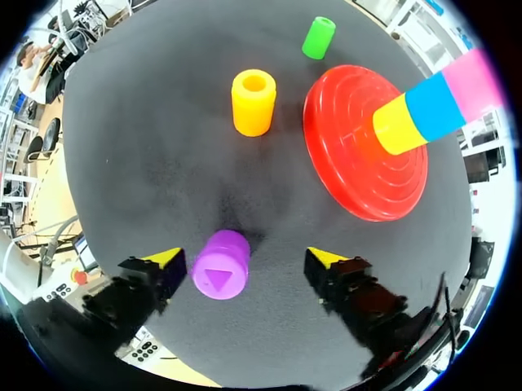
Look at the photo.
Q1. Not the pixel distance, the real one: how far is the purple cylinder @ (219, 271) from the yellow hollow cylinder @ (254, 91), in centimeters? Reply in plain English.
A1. The distance is about 10.8 centimetres.

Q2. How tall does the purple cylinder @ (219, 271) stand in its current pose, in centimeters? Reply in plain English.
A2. It stands 5.4 centimetres high.

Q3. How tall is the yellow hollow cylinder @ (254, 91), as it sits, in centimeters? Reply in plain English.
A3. It stands 5.3 centimetres high.

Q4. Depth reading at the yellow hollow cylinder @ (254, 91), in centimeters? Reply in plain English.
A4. About 9.8 centimetres from the camera.

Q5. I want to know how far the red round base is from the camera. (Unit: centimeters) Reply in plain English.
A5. About 11.5 centimetres.

